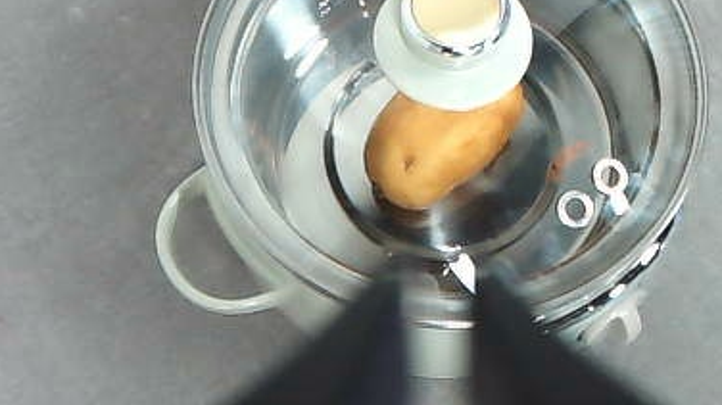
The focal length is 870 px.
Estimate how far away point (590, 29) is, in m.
0.475
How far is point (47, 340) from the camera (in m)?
0.489
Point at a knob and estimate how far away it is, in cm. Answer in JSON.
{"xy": [456, 23], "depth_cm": 35.5}
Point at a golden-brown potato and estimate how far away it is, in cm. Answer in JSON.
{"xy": [433, 152], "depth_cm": 42.5}
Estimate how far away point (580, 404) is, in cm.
8.4
